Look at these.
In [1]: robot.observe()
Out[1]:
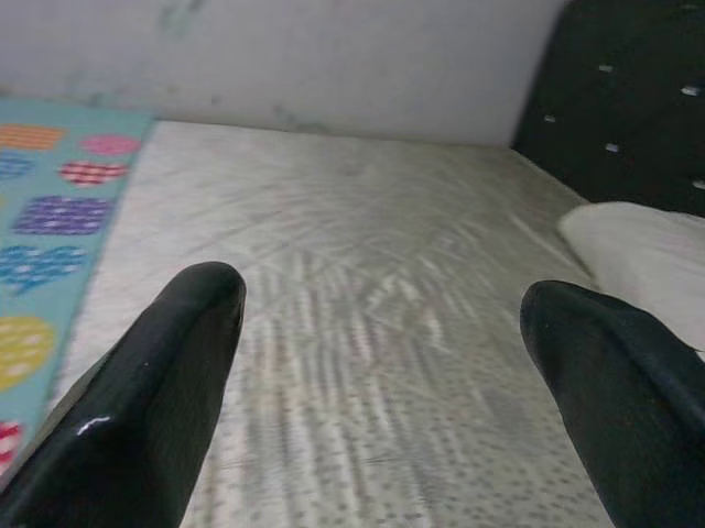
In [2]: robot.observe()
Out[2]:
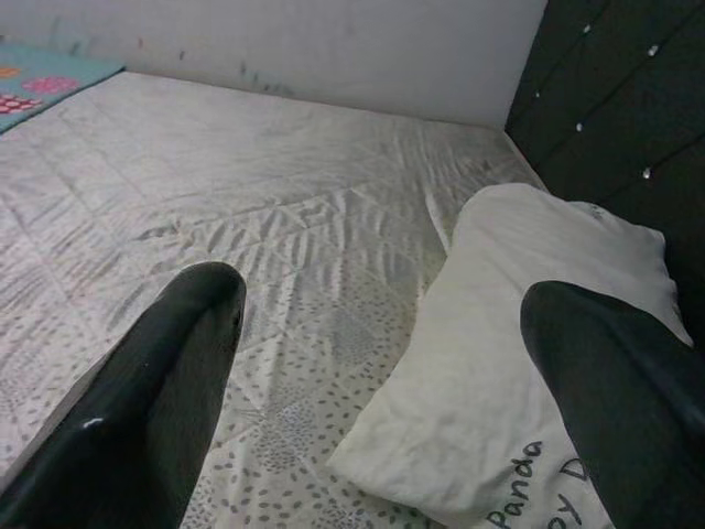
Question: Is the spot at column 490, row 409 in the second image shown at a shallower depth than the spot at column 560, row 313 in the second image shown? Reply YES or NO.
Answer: NO.

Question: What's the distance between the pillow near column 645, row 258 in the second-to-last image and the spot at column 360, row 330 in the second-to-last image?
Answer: About 53.4 centimetres.

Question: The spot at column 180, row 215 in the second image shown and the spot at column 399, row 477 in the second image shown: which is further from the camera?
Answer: That's the spot at column 180, row 215 in the second image shown.

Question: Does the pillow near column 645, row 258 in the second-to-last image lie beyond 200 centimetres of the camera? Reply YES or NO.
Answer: NO.

